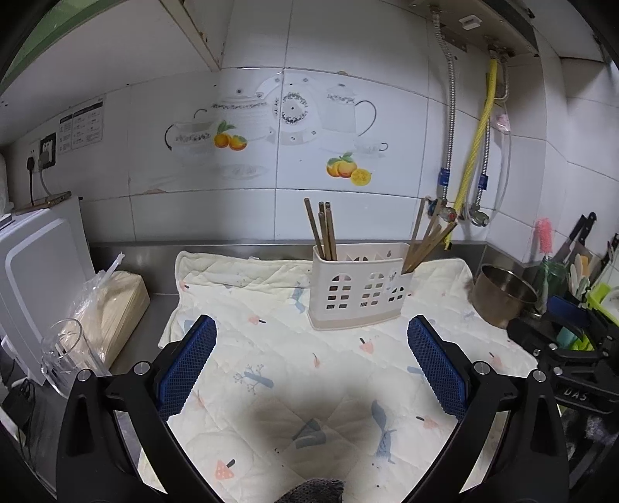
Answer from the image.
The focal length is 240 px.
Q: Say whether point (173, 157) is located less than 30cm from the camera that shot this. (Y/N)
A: N
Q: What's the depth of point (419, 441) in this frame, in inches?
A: 8.2in
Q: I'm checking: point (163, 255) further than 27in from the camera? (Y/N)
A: N
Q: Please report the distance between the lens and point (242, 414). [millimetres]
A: 245mm
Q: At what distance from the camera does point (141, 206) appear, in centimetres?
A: 41.4cm
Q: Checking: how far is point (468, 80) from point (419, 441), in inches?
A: 30.7in
